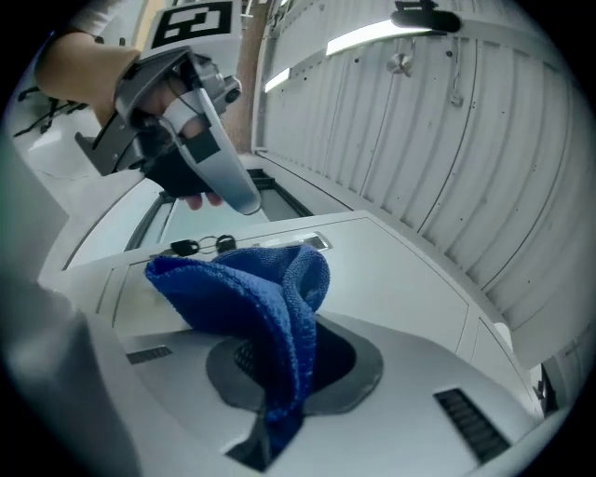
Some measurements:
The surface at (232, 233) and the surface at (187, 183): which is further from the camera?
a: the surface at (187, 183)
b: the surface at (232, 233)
b
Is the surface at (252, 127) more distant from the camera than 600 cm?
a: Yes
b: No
b
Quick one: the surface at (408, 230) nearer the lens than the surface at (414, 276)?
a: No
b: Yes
a
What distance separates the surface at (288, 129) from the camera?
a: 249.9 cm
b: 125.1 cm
a
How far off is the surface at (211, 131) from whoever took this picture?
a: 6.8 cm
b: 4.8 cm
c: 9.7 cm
a
